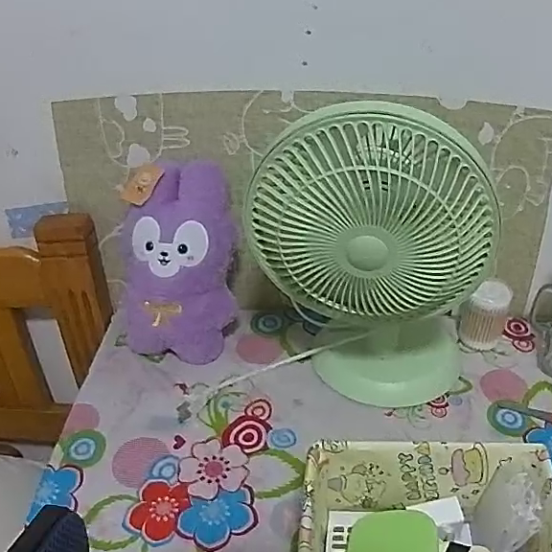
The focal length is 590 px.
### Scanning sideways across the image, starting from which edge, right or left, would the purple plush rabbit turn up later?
right

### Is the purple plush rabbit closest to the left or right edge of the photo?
left

